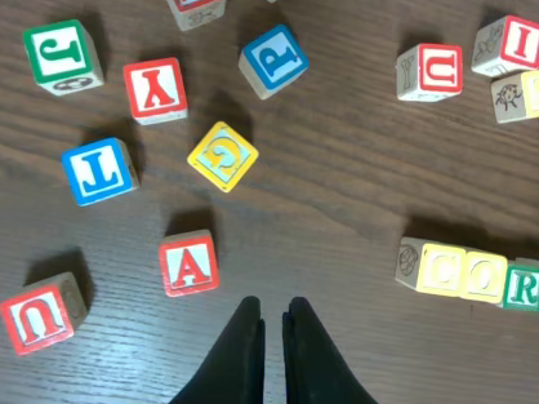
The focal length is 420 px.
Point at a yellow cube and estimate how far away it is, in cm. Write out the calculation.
Pixel: (223, 156)
Edges: (206, 178), (240, 136)
Size in the image = sqrt((240 - 206)^2 + (178 - 136)^2) = 54 px
Physical size ≈ 3.0 cm
Depth = focal length * physical size / size in the image = 420 * 3.0 / 54 = 23.3 cm
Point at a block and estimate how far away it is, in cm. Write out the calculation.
Pixel: (59, 49)
Edges: (31, 66), (94, 49)
Size in the image = sqrt((94 - 31)^2 + (66 - 49)^2) = 65 px
Physical size ≈ 3.3 cm
Depth = focal length * physical size / size in the image = 420 * 3.3 / 65 = 21.3 cm
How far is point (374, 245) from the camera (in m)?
0.28
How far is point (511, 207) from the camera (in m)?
0.30
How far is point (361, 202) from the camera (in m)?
0.28
